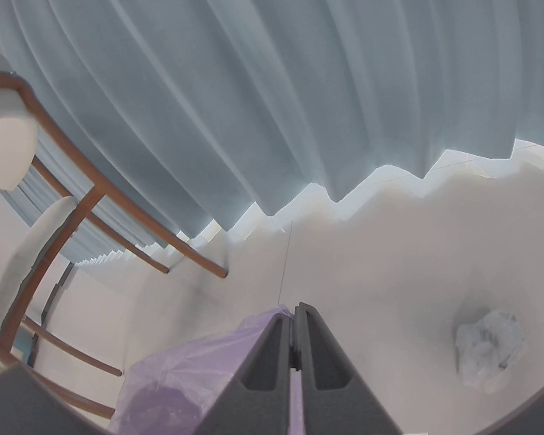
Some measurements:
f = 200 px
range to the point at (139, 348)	56.0cm
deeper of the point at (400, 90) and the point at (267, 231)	the point at (267, 231)
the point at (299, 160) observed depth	52.3cm
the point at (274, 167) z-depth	51.4cm
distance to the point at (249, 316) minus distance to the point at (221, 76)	8.0cm
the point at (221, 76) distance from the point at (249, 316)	52.1cm
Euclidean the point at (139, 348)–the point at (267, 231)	60.3cm
